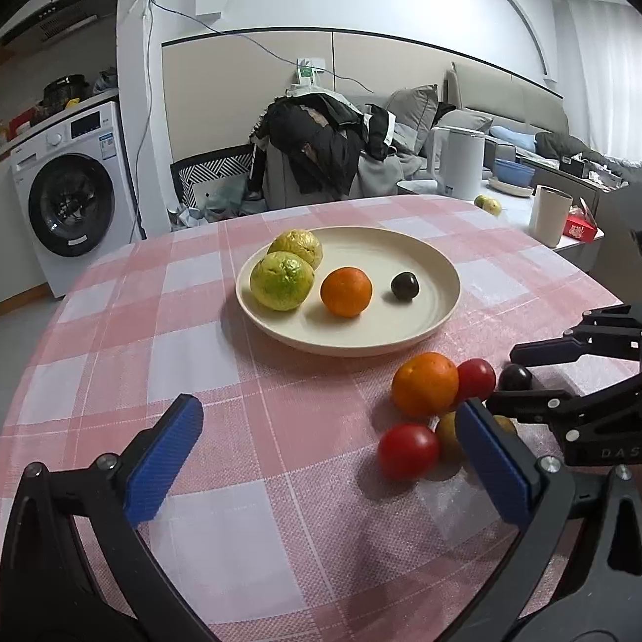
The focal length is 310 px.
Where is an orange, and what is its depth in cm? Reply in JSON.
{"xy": [345, 293], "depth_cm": 23.2}
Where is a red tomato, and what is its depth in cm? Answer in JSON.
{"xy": [408, 451], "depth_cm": 13.3}
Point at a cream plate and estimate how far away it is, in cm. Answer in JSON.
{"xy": [389, 326], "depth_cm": 23.9}
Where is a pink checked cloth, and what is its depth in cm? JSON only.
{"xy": [279, 531], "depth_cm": 12.1}
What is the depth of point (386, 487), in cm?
13.9
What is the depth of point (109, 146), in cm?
88.3
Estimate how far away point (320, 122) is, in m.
0.991
